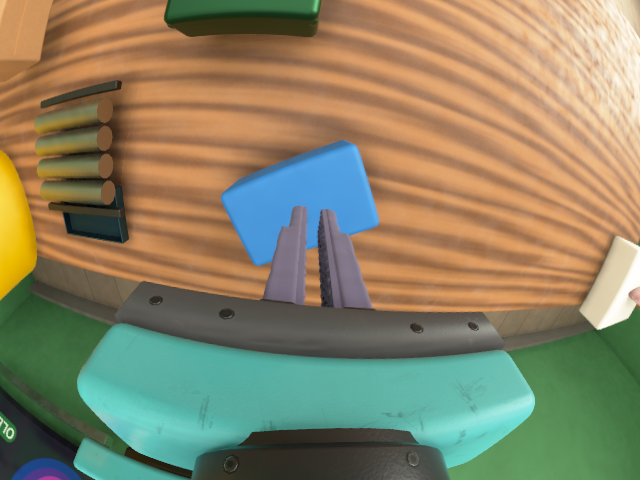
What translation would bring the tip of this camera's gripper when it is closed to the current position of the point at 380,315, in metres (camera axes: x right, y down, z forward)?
(0.026, 0.039, -0.129)

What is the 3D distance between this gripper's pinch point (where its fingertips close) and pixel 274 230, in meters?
0.09

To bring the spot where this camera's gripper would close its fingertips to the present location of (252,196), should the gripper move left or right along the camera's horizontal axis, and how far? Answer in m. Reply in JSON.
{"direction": "left", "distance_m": 0.066}

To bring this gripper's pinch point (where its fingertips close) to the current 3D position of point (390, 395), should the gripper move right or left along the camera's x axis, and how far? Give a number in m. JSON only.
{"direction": "right", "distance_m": 0.023}

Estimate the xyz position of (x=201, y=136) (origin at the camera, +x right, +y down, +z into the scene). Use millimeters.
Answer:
(-161, -141, 305)

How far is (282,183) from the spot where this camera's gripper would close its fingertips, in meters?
0.08

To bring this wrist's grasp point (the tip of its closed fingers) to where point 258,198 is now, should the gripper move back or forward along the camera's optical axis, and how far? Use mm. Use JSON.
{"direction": "forward", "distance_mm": 59}

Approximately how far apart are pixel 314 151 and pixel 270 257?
13.5 centimetres

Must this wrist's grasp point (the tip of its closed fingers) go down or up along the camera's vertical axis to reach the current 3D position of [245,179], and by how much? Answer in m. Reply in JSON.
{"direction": "up", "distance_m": 0.057}

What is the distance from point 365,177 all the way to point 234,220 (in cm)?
15.1

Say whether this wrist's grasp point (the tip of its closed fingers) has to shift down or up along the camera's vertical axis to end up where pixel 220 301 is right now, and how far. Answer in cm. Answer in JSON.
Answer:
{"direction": "down", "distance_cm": 3.4}

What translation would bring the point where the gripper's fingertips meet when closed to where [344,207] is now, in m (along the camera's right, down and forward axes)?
(0.032, -0.020, 0.067)

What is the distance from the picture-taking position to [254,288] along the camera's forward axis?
413 mm

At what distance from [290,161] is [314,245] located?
0.328 feet

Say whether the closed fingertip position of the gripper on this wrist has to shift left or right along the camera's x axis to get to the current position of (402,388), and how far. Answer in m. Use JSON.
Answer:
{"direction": "right", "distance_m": 0.026}

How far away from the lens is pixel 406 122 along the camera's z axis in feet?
1.01

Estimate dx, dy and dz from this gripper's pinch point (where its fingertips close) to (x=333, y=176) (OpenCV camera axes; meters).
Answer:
(0.020, -0.051, 0.052)

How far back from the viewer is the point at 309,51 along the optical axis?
10.43 inches

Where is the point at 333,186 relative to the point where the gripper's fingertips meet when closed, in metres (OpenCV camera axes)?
(0.020, -0.041, 0.057)

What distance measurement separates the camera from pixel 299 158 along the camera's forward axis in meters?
0.28
